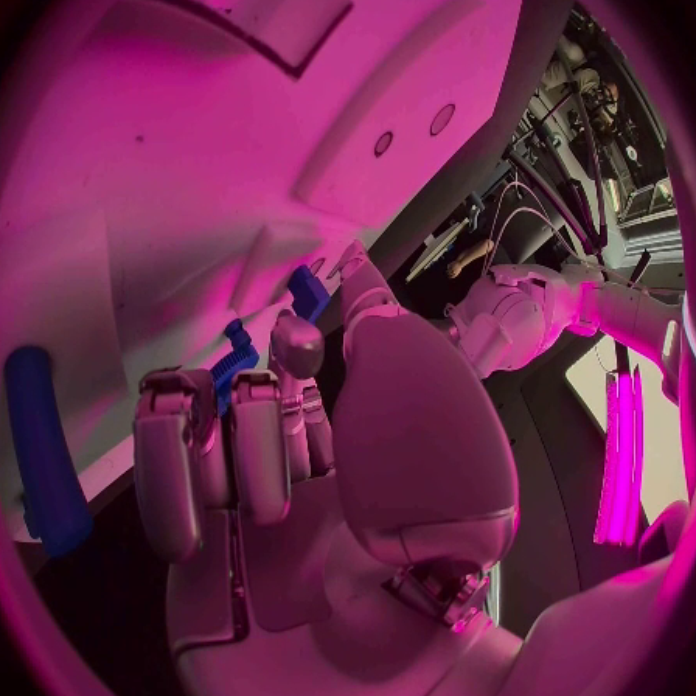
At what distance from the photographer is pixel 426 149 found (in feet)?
0.37

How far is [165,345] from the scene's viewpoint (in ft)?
0.28

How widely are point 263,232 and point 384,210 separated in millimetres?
107

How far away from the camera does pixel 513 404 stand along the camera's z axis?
2035 mm

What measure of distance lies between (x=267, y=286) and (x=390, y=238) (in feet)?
0.68

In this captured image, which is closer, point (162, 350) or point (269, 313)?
point (162, 350)

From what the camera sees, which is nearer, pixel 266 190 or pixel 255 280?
pixel 266 190

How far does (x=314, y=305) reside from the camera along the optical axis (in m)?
0.12

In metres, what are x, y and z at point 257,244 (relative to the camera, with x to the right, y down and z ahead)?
(-0.043, -0.040, 0.090)

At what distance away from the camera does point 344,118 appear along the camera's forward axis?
6.4cm

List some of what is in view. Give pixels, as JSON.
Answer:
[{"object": "long blue bar", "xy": [42, 454]}]

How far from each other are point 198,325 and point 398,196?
0.535ft

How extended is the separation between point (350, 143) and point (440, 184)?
0.22 m

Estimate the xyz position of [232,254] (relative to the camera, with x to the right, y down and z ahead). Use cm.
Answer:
(-5.3, -3.5, 8.3)

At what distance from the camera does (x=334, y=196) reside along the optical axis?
0.09m

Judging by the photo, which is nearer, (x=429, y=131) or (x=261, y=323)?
(x=429, y=131)

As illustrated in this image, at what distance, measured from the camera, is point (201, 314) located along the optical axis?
95 mm

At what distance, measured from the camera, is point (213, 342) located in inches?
4.89
